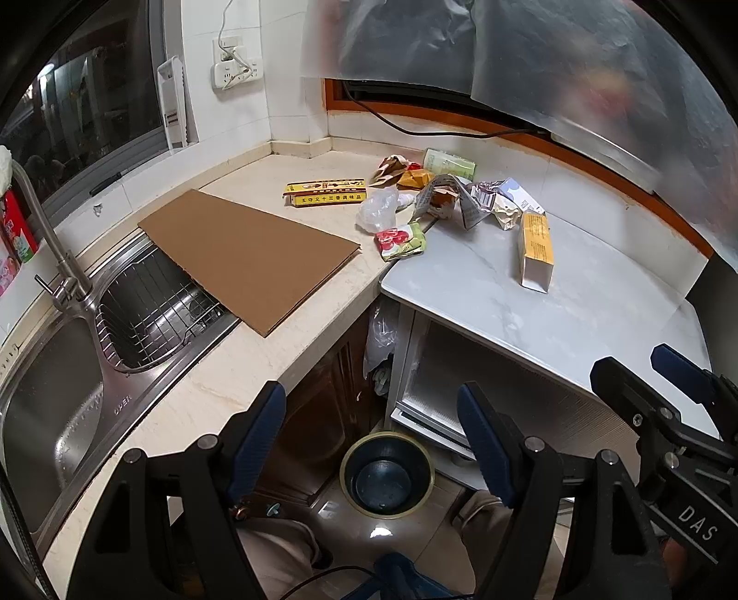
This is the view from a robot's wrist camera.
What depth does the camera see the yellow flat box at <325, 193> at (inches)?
16.9 in
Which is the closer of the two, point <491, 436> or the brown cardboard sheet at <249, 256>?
point <491, 436>
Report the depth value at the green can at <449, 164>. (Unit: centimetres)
47.4 cm
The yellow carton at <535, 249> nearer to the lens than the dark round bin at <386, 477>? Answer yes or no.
yes
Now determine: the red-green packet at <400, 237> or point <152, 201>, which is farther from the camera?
point <152, 201>
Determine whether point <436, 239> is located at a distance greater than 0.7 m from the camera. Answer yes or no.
no
